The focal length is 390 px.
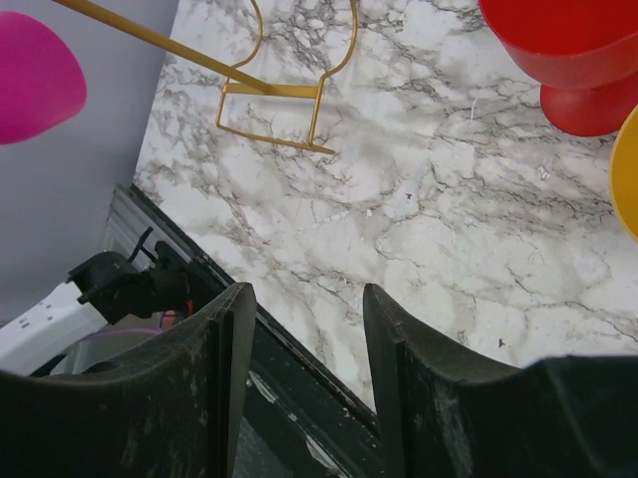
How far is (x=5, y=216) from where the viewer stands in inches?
25.61

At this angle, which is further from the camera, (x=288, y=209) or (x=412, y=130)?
(x=288, y=209)

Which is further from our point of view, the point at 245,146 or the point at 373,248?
the point at 245,146

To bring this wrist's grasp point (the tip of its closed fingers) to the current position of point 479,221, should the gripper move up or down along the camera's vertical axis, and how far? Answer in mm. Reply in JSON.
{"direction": "up", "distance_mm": 37}

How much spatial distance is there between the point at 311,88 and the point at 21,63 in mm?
237

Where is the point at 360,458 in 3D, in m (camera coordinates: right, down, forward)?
(0.040, 0.229, 0.410)

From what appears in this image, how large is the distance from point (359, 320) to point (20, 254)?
650mm

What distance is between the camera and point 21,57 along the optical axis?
256 mm

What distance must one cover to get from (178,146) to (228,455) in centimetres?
59.4

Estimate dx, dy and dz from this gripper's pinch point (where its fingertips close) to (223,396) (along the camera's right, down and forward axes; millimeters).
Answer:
(-20, 21, -47)

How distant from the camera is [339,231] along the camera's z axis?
0.428m

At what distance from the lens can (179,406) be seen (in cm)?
7.2

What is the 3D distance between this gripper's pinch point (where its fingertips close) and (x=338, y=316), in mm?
287

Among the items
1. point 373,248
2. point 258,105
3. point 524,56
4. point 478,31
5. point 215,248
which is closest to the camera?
point 524,56

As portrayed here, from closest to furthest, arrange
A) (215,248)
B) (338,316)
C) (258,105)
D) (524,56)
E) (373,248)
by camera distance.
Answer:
(524,56)
(373,248)
(338,316)
(258,105)
(215,248)

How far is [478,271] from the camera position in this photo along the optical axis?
336 mm

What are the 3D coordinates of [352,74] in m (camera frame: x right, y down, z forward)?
(0.032, -0.179, 0.416)

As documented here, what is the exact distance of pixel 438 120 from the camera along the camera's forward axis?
0.357 metres

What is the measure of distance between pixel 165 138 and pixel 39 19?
0.228m

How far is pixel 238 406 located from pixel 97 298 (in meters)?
0.439

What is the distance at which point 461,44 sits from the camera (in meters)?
0.344

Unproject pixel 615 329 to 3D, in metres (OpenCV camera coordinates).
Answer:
(0.210, 0.063, 0.276)

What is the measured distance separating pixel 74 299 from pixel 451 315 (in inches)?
17.23

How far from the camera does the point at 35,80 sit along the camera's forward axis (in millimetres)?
257

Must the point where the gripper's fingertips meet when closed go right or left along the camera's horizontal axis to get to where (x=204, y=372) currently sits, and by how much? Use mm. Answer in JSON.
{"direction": "left", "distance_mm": 20}

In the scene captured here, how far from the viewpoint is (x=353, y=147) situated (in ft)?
1.365
